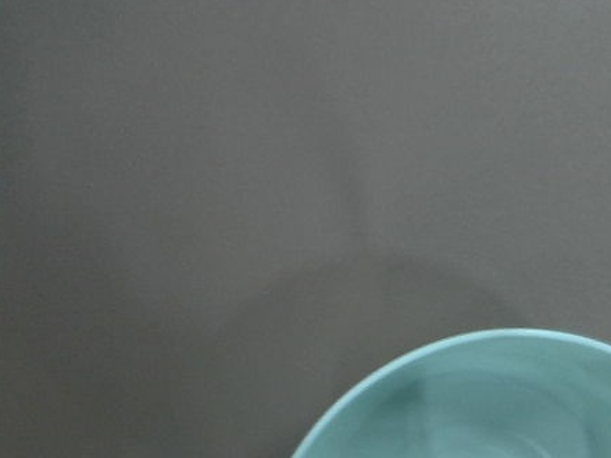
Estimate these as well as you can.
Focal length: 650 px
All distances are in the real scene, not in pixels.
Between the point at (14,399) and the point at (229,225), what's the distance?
80 millimeters

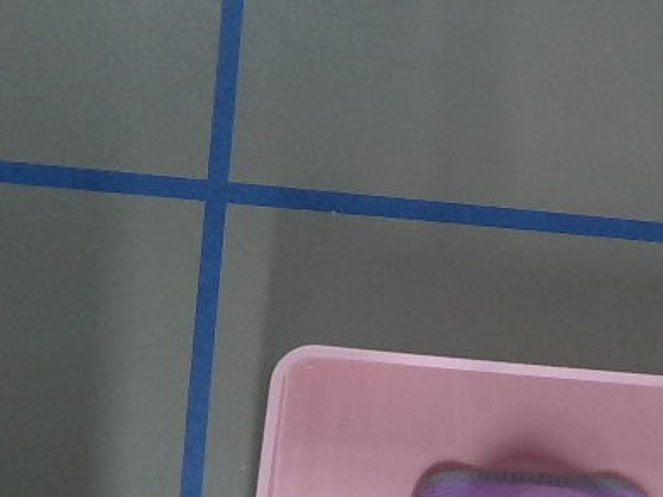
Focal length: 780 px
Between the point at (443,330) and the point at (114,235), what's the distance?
166 millimeters

